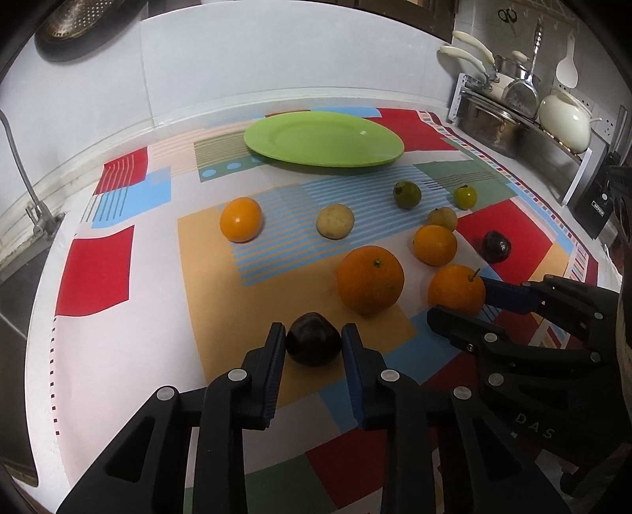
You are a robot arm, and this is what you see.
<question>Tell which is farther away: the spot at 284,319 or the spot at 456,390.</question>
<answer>The spot at 284,319</answer>
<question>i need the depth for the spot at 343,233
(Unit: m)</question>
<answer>0.180 m</answer>
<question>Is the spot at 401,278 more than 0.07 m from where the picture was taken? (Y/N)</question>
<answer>Y</answer>
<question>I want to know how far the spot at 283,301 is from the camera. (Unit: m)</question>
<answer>0.152 m</answer>
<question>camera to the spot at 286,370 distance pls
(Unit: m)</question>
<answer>0.124 m</answer>
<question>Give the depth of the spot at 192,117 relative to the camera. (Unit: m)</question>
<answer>0.302 m</answer>
